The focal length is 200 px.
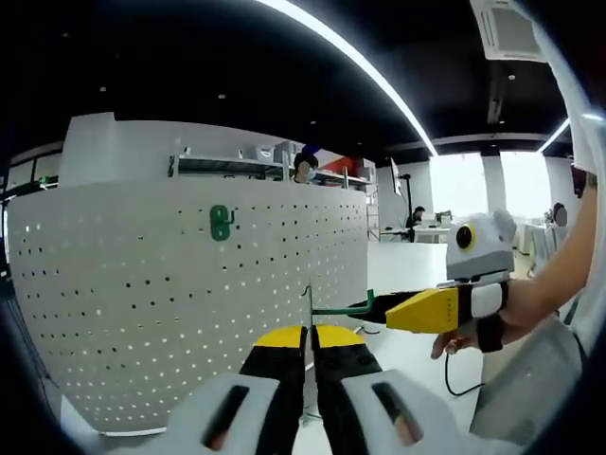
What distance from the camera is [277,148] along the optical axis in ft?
8.934

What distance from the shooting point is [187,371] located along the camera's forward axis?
190 millimetres

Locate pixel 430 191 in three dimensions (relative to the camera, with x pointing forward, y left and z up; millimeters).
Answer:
(4540, -3335, 1055)

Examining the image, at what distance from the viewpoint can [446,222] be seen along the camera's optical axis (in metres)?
3.073

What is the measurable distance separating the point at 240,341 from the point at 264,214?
19.3 cm

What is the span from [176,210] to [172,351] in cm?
17.9

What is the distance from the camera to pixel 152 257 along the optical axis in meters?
0.176

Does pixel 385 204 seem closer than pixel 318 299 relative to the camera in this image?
No

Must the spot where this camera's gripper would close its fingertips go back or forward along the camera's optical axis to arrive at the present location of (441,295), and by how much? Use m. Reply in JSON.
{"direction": "back", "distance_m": 0.025}

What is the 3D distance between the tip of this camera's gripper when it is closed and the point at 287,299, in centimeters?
20.4

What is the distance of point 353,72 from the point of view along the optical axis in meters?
1.972

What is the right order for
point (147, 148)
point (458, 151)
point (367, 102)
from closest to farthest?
point (147, 148), point (367, 102), point (458, 151)

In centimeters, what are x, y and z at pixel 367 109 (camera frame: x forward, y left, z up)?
(291.7, -108.8, 213.0)

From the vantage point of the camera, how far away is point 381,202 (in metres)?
4.978

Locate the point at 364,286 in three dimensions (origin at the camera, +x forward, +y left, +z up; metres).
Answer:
(0.500, -0.154, -0.146)

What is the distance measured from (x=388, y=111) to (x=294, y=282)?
376.8 cm

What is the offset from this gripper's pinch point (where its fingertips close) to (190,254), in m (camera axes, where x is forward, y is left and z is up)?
(0.085, 0.134, 0.023)

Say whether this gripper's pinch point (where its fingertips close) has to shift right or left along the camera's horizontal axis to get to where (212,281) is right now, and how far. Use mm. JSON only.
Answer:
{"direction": "left", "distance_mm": 115}

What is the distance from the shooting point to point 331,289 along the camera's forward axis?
1.312 ft

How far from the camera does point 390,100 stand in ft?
7.083

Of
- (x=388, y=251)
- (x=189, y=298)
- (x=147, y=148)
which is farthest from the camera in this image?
(x=147, y=148)

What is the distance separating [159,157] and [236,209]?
8.499 feet

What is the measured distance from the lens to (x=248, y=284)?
26.7 centimetres

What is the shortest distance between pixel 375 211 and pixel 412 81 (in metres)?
3.096

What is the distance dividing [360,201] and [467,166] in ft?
18.162

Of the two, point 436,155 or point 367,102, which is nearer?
point 367,102

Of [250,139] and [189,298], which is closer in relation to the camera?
[189,298]
